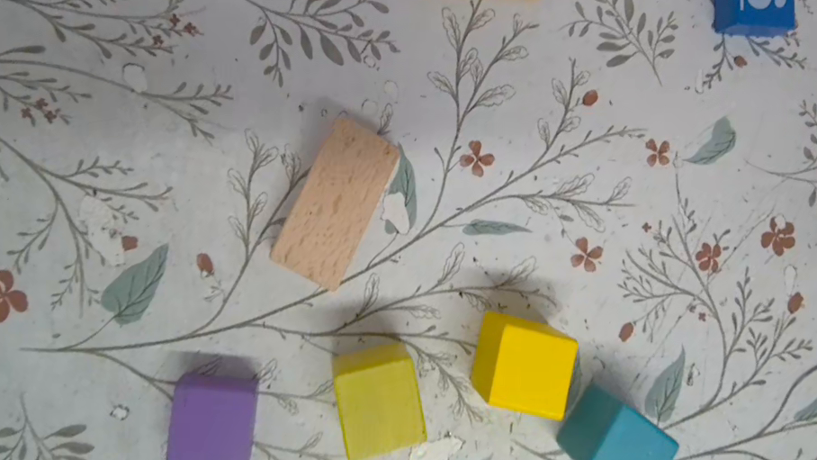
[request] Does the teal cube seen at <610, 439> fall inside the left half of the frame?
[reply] no
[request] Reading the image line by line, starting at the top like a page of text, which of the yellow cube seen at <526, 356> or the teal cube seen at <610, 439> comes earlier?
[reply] the yellow cube
